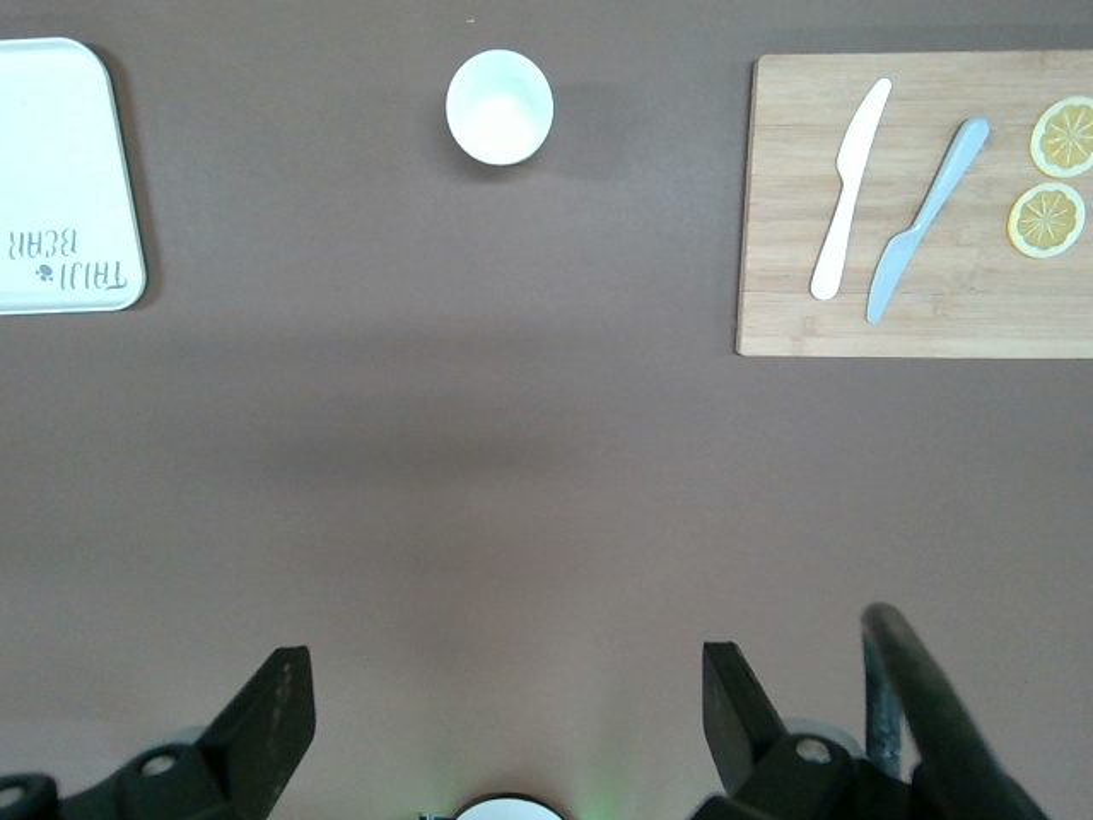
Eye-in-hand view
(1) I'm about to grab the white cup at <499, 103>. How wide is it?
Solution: It's about 76 mm across.
